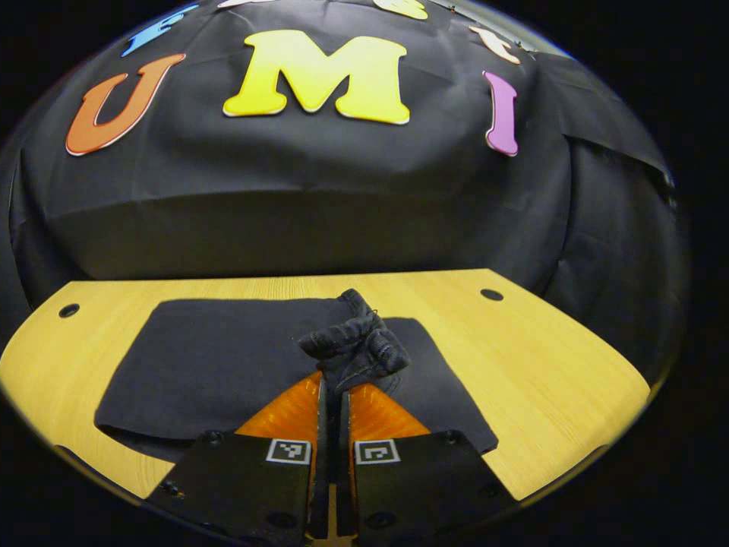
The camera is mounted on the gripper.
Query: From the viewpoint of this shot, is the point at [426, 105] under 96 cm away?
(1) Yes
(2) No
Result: 1
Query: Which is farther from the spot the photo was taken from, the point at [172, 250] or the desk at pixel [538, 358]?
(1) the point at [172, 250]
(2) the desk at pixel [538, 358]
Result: 1
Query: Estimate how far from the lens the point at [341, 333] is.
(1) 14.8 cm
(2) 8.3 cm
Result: 1
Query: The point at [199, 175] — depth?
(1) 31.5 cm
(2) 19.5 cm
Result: 1
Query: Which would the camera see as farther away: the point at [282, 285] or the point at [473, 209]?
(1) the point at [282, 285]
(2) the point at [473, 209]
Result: 2
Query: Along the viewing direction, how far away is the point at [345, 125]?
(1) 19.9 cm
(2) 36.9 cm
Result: 2
